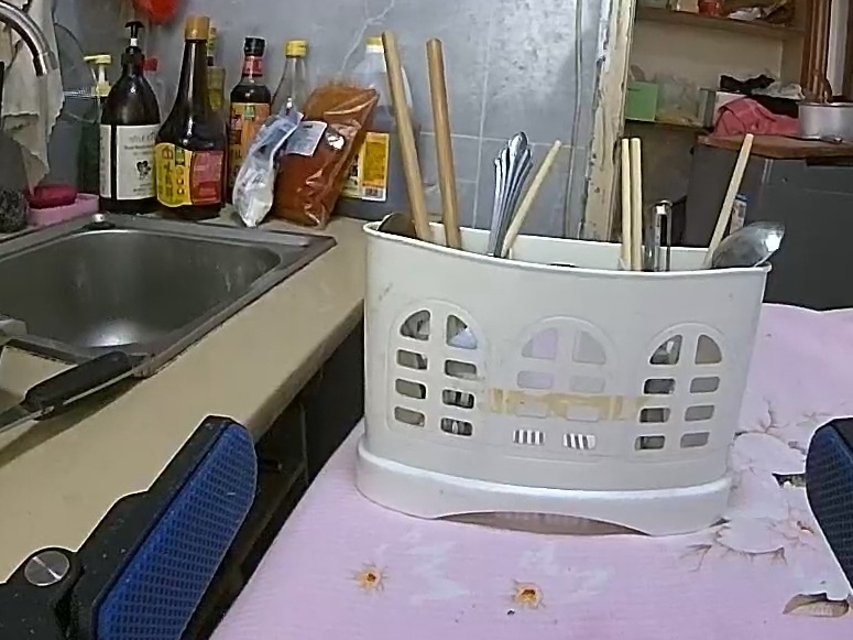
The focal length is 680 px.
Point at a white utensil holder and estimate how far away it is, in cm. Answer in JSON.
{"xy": [523, 386], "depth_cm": 27.7}
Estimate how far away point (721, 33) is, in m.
2.198
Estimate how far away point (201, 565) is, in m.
0.084
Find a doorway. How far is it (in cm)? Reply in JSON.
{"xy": [829, 8], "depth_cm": 201.6}
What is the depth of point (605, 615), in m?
0.233
